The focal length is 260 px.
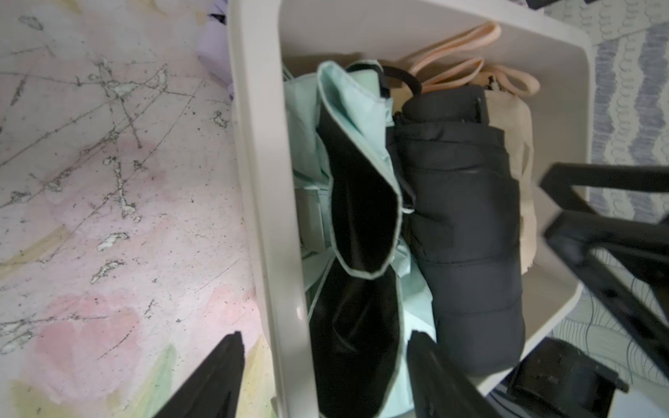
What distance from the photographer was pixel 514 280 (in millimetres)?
154

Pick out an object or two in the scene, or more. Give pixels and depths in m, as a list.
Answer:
- mint umbrella [365,109]: 0.092 m

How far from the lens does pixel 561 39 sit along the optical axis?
0.606ft

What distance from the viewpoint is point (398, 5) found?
11.1cm

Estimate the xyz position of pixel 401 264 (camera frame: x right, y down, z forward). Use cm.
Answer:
(3.7, 2.9, 14.7)

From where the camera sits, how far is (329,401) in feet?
0.360

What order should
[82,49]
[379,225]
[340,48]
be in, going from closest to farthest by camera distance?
[379,225] → [340,48] → [82,49]

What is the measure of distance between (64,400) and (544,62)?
42.6 cm

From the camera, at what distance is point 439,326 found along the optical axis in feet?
0.518

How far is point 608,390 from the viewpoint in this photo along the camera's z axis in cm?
28.1

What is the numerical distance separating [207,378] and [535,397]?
0.361m

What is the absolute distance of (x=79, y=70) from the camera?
0.156 metres

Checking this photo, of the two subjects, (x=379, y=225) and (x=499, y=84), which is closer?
(x=379, y=225)

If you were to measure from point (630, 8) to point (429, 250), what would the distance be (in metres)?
0.625

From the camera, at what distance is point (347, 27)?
4.69 inches

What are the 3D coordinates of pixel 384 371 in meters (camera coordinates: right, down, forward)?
(0.020, 0.061, 0.107)

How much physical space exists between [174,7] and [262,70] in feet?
0.559

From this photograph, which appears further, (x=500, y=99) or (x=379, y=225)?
(x=500, y=99)
